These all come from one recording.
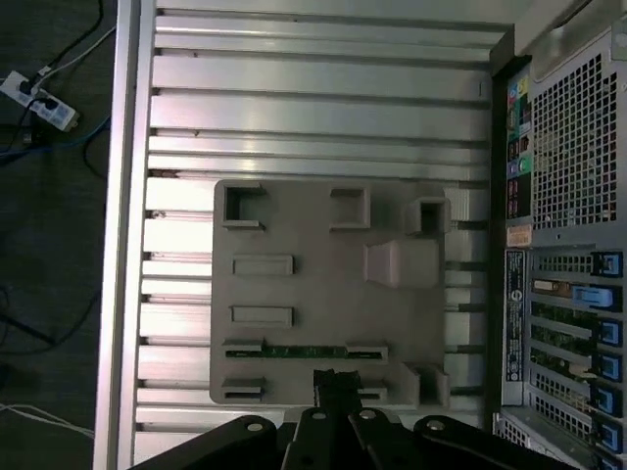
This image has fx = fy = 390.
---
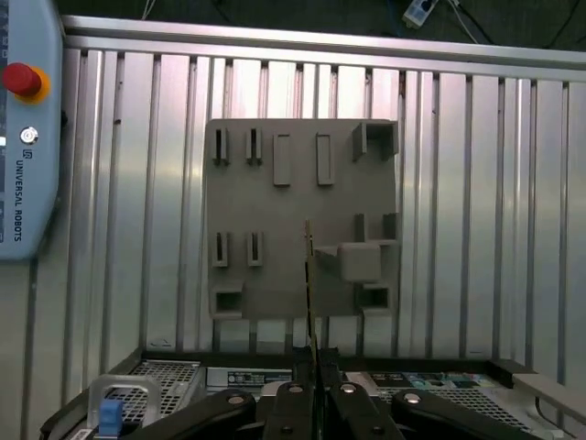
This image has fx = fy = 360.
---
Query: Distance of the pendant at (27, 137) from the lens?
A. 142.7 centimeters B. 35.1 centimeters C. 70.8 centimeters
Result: B. 35.1 centimeters
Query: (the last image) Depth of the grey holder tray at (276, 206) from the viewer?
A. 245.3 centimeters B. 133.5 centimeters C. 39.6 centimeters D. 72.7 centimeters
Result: C. 39.6 centimeters
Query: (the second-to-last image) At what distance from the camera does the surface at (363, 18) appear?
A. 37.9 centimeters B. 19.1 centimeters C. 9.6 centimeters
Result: A. 37.9 centimeters
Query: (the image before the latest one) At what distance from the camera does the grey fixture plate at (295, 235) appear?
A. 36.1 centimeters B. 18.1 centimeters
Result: A. 36.1 centimeters
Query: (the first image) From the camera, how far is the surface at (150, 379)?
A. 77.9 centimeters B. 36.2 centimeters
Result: B. 36.2 centimeters
